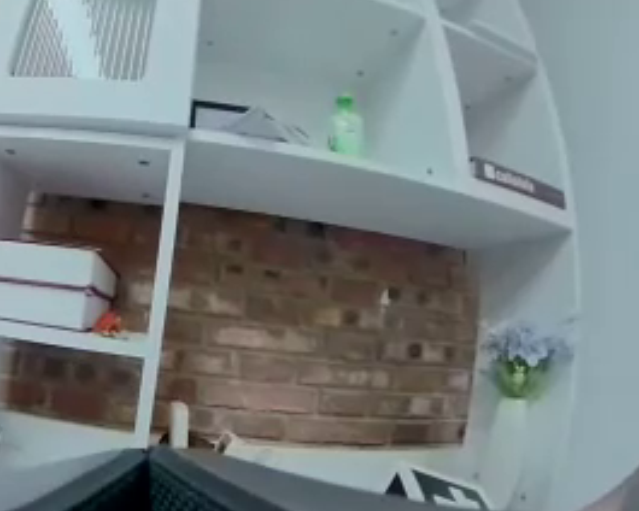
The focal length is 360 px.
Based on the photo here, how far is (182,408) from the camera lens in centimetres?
42.5

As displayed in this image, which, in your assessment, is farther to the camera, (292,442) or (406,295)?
(406,295)

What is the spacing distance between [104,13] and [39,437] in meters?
0.694

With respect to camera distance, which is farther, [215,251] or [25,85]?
[215,251]

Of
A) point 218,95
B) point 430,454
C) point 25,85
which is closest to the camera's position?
point 25,85

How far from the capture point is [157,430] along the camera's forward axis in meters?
0.602

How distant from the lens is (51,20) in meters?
0.354

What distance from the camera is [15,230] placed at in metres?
0.429

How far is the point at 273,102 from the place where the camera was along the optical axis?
2.451 ft

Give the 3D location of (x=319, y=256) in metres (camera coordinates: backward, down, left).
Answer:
(-0.800, 0.002, -0.001)

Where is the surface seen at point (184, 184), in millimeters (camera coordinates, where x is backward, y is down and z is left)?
(-549, -117, 206)

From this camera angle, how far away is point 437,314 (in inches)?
35.87

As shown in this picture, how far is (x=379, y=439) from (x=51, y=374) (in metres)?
0.712

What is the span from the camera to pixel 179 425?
41.0 centimetres

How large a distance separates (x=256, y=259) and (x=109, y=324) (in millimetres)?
398

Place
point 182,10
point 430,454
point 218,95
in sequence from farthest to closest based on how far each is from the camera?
point 430,454 > point 218,95 > point 182,10

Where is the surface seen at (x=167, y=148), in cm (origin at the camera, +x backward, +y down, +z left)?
(-39.4, -13.1, 16.8)

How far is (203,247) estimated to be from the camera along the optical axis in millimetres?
696

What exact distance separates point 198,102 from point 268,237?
30.7 centimetres

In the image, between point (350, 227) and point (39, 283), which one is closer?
point (39, 283)

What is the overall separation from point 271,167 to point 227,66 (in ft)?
1.233

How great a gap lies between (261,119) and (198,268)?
361 mm

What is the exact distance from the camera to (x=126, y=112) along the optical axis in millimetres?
363
